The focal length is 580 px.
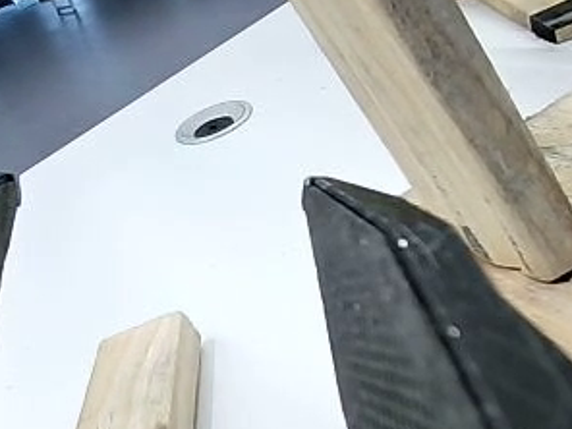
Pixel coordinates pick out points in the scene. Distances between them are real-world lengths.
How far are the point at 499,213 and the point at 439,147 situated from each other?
22 mm

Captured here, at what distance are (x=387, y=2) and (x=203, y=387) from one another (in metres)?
0.16

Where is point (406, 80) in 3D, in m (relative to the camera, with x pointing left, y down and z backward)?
(-0.028, -0.032, -0.145)

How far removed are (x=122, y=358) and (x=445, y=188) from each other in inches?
4.90

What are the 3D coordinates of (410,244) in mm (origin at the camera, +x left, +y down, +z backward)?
(-13, 3, -66)

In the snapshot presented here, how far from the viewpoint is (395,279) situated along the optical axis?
68mm

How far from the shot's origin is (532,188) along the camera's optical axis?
0.525ft

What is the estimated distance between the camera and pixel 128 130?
48.5 cm

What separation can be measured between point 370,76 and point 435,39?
0.059ft

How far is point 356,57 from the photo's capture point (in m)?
0.15

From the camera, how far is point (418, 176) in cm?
17.2

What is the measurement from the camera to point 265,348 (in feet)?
0.79

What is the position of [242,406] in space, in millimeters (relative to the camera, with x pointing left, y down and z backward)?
(17, 70, -221)

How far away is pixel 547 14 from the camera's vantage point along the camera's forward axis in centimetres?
37.4

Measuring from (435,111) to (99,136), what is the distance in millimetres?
392

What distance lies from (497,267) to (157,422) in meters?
0.11

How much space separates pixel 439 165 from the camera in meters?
0.16

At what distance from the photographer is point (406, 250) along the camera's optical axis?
6.6cm
